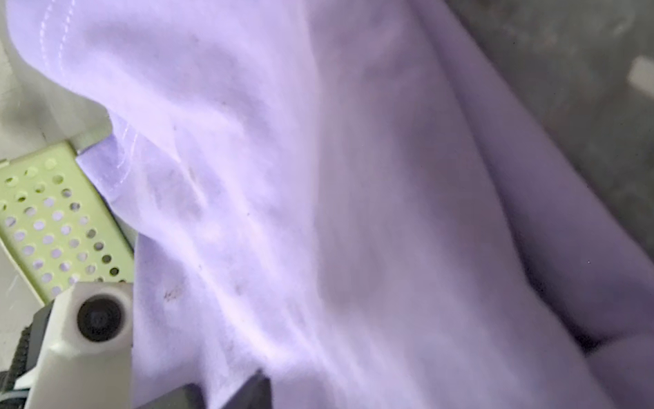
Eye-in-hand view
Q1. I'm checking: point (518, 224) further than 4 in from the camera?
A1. No

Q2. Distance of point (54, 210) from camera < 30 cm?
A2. No

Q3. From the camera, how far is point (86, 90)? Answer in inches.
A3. 6.7 in

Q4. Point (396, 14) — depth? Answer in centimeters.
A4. 7.4 cm

